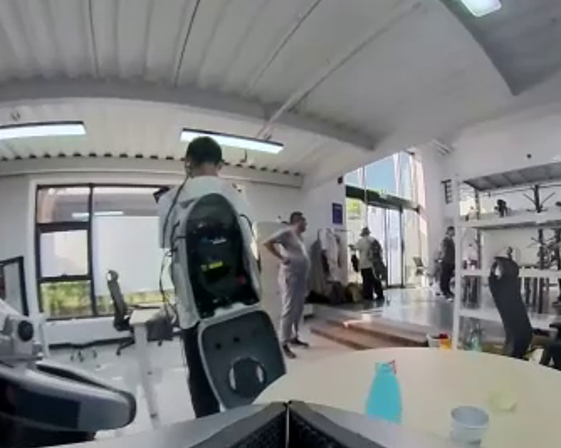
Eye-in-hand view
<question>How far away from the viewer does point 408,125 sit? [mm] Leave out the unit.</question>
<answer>3056</answer>
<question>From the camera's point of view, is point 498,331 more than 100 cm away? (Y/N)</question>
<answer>Y.</answer>
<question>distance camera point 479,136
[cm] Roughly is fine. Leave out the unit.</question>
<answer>622</answer>
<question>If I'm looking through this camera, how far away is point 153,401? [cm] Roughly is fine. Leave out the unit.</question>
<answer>149</answer>
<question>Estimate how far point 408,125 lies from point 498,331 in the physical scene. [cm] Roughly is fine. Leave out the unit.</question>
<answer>262</answer>
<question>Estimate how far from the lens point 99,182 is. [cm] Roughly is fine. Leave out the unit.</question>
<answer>377</answer>
